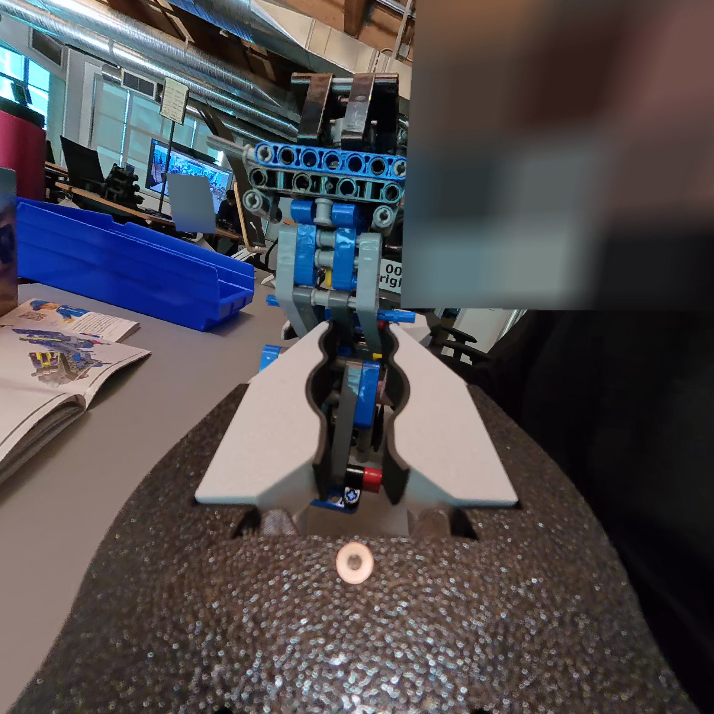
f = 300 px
How do the open instruction booklet located at [58, 370] and the blue bin located at [127, 263] compare, which is closer to the camera?
=> The open instruction booklet, I think.
How do the buggy model located at [328, 247] and point [36, 83] compare, which is closer to the camera?
=> The buggy model located at [328, 247], I think.
How do point [395, 17] and point [511, 465] compare, which is closer to the camera?
=> Point [511, 465], I think.
